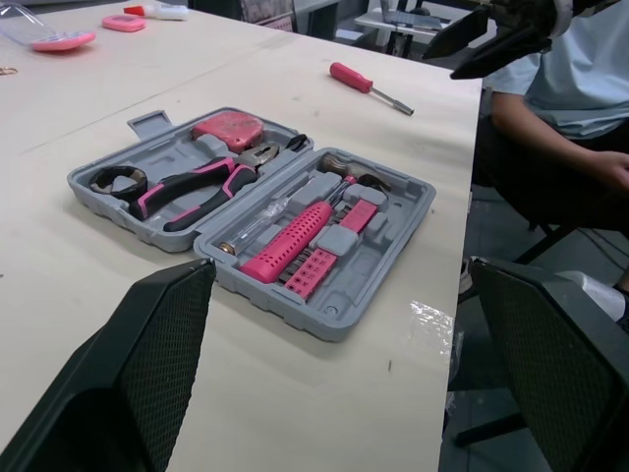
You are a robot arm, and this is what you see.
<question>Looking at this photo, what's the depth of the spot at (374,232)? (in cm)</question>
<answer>29.6</answer>
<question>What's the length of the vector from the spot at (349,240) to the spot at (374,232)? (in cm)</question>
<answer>3.0</answer>
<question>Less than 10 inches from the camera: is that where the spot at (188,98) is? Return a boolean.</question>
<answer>False</answer>
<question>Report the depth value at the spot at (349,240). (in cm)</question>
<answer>27.5</answer>
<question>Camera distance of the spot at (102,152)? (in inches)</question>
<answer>14.6</answer>
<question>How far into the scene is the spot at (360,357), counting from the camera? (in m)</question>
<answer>0.225</answer>
